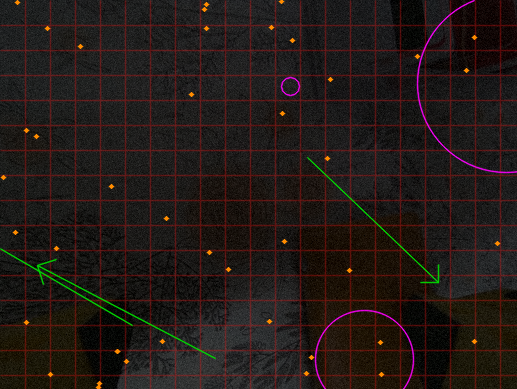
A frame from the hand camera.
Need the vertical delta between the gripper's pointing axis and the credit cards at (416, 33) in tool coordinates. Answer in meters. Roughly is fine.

up 0.08 metres

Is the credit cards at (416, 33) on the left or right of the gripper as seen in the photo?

right

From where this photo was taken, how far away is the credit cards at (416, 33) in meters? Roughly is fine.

0.14 metres

